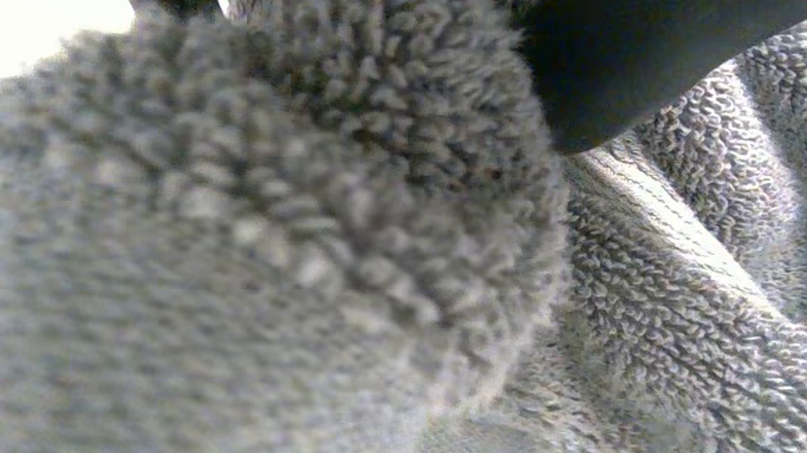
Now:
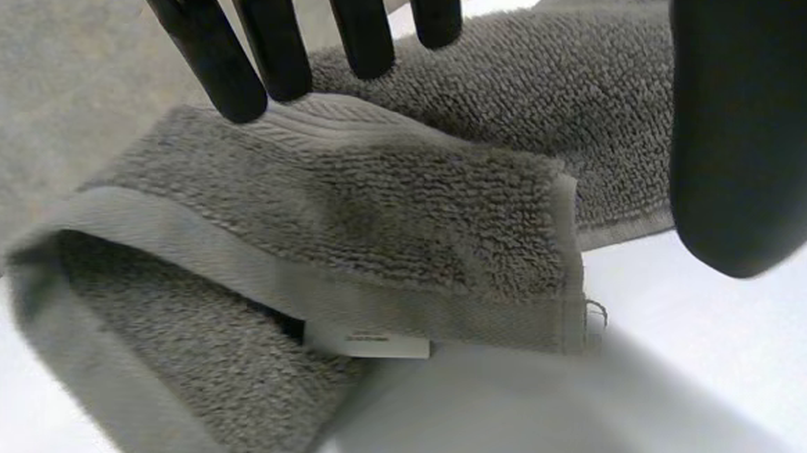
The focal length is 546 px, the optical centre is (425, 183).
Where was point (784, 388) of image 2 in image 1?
out of view
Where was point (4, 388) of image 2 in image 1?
out of view
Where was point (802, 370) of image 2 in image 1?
out of view
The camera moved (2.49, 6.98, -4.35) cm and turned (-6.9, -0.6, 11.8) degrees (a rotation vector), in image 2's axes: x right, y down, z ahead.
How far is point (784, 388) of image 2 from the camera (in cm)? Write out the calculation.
Match in image 1: out of view, so can't triangulate
Depth: about 15.0 cm
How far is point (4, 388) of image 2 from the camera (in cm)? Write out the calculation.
Match in image 1: out of view, so can't triangulate
Depth: about 36.3 cm
